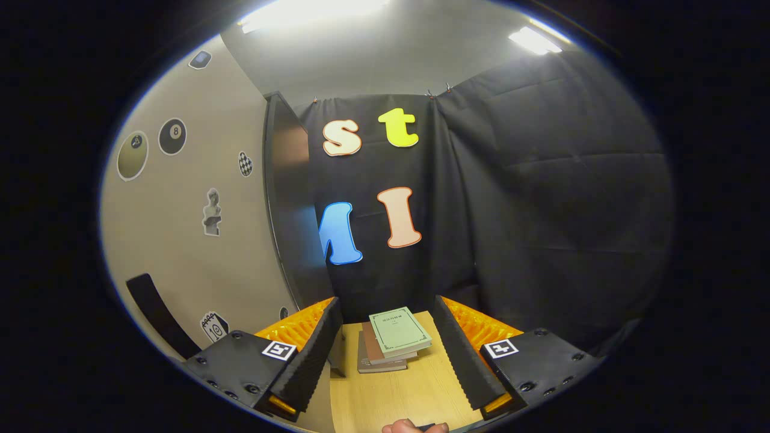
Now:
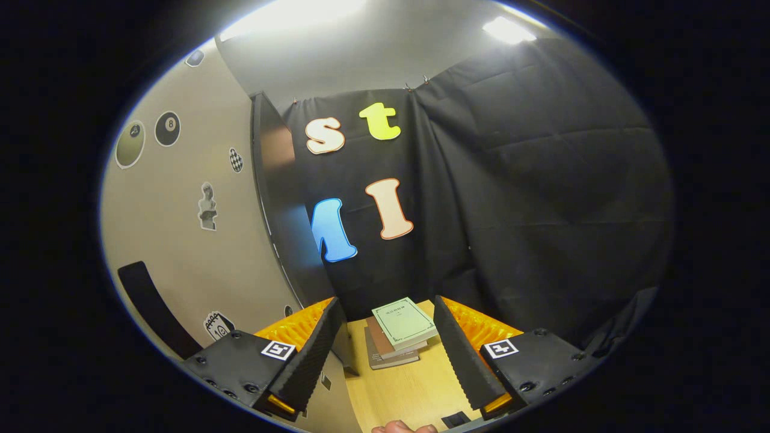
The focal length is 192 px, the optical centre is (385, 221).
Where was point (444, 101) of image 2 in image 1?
[465, 112]
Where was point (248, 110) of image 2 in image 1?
[263, 111]
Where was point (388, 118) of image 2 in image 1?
[407, 124]
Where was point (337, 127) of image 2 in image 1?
[354, 130]
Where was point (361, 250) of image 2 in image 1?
[367, 255]
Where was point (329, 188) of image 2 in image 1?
[341, 191]
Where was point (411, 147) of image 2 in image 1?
[428, 156]
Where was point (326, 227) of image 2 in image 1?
[334, 230]
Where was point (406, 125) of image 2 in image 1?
[425, 134]
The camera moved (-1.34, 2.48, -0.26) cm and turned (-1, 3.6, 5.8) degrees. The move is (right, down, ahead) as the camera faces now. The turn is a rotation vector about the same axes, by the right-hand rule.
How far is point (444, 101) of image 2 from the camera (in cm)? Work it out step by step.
In image 1: (465, 112)
Lens distortion: too large to triangulate
Depth ~ 77.1 cm
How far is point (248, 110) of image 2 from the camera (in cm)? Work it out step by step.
In image 1: (263, 111)
Lens distortion: too large to triangulate
Depth ~ 26.0 cm
